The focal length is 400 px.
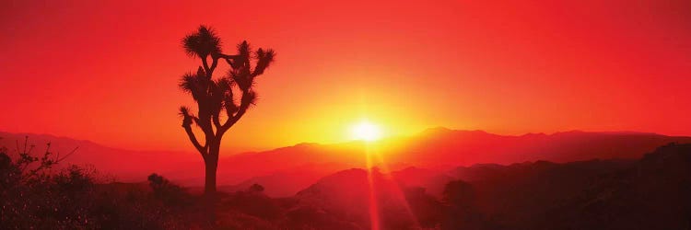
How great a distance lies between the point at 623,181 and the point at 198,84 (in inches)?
1235

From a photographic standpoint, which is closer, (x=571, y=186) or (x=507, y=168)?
(x=571, y=186)

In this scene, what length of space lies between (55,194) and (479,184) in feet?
169

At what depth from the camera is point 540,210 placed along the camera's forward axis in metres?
37.8

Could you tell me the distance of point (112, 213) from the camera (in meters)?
8.36

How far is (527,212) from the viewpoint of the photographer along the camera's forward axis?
3928cm

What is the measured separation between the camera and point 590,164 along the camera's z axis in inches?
1921

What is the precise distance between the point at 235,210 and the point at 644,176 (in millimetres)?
29674

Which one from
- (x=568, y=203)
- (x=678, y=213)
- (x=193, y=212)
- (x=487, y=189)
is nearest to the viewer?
(x=193, y=212)

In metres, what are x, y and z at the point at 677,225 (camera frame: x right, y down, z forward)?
(20.50, 6.85, 24.69)

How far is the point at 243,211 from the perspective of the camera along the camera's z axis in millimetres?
22156

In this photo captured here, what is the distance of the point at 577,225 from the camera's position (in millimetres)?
28344

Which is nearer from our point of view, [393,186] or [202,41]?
[202,41]

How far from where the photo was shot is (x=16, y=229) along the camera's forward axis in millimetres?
5227

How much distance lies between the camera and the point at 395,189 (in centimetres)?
4144

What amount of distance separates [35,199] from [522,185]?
160ft

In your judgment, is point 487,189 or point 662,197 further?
point 487,189

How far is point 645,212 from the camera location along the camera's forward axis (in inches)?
1045

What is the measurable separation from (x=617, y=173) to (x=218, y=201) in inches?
1248

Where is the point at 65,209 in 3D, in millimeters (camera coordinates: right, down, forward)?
(-5427, 1833, 7762)

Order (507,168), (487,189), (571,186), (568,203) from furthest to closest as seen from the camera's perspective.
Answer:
(507,168)
(487,189)
(571,186)
(568,203)

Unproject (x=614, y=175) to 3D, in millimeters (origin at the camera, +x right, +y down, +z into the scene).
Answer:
(22489, 5036, 33375)

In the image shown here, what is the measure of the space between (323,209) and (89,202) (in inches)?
826
